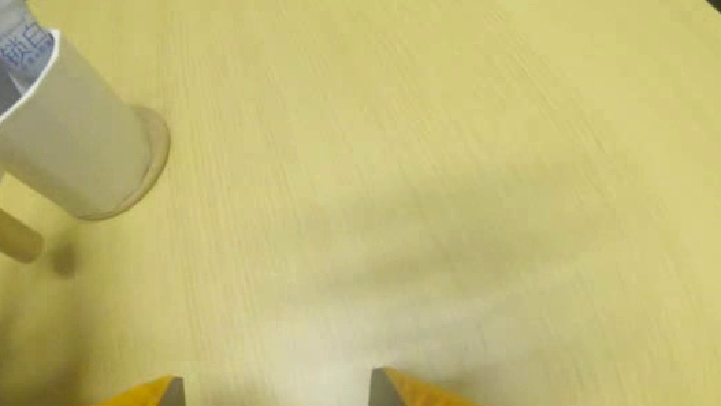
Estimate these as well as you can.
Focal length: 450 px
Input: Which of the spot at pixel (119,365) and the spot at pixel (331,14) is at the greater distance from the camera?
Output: the spot at pixel (331,14)
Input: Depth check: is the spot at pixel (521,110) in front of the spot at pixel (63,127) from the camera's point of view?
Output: nope
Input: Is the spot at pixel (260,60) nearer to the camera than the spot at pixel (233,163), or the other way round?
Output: the spot at pixel (233,163)
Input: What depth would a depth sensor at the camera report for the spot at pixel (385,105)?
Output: 239 mm
